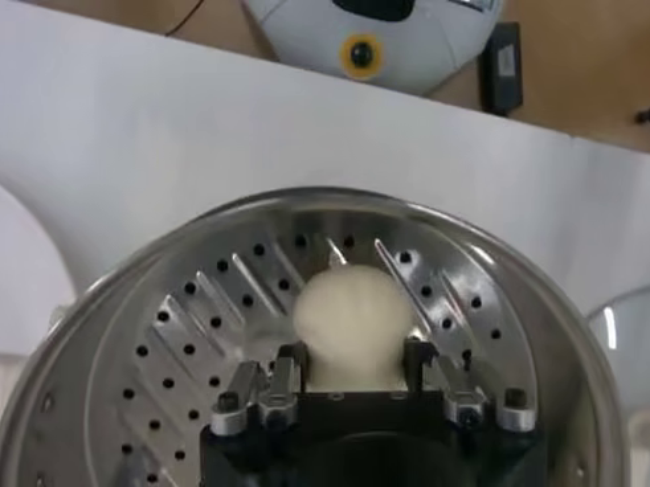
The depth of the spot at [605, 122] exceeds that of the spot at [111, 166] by 31.1 in.
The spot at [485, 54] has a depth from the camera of 44.4 in.
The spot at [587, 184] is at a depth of 16.7 in.
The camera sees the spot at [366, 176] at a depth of 16.0 in.
